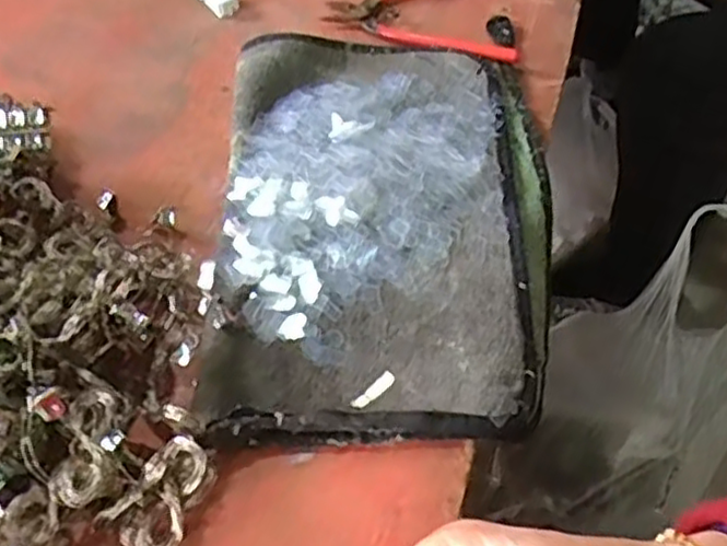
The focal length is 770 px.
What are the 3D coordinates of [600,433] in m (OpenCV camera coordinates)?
(0.243, 0.164, 0.787)

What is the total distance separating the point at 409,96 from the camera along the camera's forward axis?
50.2 cm

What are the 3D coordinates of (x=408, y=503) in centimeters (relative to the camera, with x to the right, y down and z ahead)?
(2.1, 10.6, 35.4)

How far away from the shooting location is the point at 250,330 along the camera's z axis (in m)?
0.403

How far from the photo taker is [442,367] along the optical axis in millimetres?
389

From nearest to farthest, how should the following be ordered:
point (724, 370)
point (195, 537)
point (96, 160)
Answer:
point (195, 537), point (96, 160), point (724, 370)

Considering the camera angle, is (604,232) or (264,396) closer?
(264,396)

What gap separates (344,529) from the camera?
0.350 metres

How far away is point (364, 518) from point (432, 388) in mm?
69

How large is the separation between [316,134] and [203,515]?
0.232 meters

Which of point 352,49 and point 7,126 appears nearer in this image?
point 7,126

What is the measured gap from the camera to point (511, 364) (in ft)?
1.285

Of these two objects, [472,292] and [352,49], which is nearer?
[472,292]

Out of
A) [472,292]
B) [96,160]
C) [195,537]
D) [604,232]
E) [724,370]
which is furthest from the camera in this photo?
[604,232]

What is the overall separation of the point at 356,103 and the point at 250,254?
132 mm

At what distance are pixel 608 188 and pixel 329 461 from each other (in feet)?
2.354

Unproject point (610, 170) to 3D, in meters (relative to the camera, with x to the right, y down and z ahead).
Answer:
(0.304, -0.126, 0.938)

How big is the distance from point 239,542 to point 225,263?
14.8 centimetres

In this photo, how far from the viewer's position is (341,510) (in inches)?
13.97

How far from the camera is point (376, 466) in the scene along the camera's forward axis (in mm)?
364

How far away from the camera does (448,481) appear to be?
361 mm

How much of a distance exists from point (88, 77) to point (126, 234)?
0.482ft

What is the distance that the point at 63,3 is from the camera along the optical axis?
58.3 centimetres
